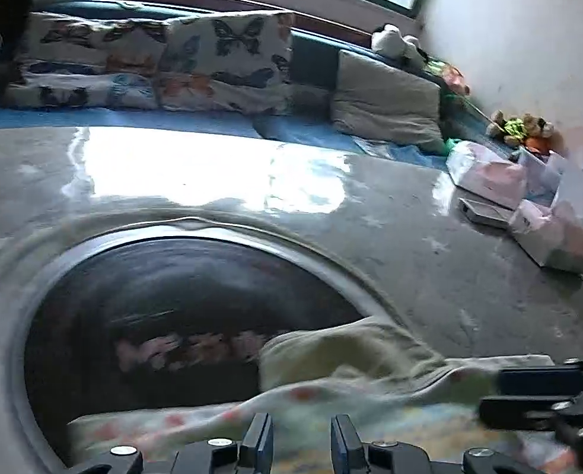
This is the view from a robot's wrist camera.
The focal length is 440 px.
### The spot at pixel x=126, y=162 vs the spot at pixel x=501, y=108, which is nearer the lens?
the spot at pixel x=126, y=162

### For this image, determine the depth of the spot at pixel x=459, y=291. Report lengths in centimetres.
37.7 centimeters

### Tell me which of the spot at pixel x=216, y=221 and the spot at pixel x=551, y=41 sits nearer to the lens.
the spot at pixel x=216, y=221

### How far away from the viewer does the spot at pixel x=405, y=66 sit in centimetres?
218.8 centimeters

### How far does the spot at pixel x=405, y=66 sit from the spot at pixel x=209, y=267 in centimetres?
221.0 centimeters

### Tell me the distance from the viewpoint to the spot at pixel x=209, y=267. Report lengths in centimetres.
30.6 centimeters

